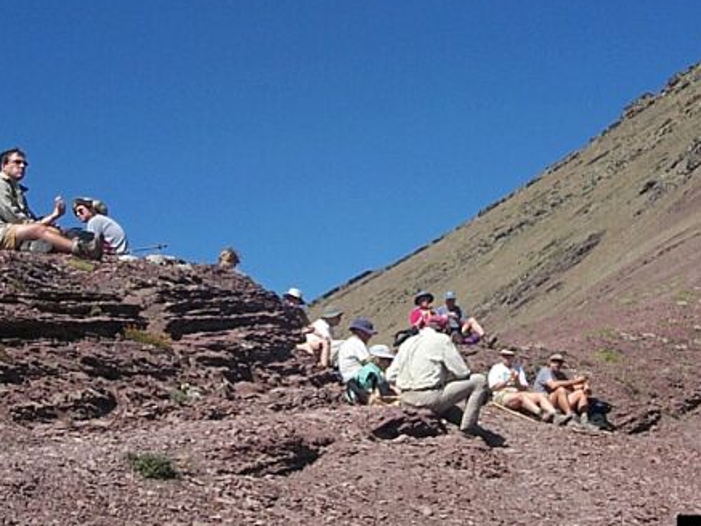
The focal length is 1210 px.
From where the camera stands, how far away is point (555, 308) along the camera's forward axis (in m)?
42.6

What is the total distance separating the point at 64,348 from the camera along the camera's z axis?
12.5 metres

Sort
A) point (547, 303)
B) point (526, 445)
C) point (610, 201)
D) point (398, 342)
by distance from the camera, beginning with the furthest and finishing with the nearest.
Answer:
point (610, 201)
point (547, 303)
point (398, 342)
point (526, 445)

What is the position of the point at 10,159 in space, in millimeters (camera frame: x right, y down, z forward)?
(-3964, -1206, 14123)

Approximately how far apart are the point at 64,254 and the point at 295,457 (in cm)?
495

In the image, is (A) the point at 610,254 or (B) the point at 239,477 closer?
(B) the point at 239,477

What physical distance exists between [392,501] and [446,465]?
1368 mm

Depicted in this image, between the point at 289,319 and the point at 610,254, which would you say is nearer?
the point at 289,319

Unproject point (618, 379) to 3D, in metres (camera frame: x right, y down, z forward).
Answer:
(4.10, 1.78, 18.59)

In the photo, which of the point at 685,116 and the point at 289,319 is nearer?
the point at 289,319

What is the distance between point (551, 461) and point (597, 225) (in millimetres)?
48552

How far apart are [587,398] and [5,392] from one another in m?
7.91

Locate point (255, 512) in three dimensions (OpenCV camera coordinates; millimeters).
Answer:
(-758, 1998, 9746)

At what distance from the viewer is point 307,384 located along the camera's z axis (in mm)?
14270

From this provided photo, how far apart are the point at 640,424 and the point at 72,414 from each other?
354 inches

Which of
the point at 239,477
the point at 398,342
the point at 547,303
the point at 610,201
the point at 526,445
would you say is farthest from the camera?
the point at 610,201

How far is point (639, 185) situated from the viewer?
63649mm

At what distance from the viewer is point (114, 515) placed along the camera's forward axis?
892 cm

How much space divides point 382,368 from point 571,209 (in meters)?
56.8

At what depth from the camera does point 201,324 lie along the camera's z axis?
1417 cm

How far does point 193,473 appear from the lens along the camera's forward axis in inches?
404

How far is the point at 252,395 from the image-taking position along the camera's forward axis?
13.3 m

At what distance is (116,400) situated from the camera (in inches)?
473
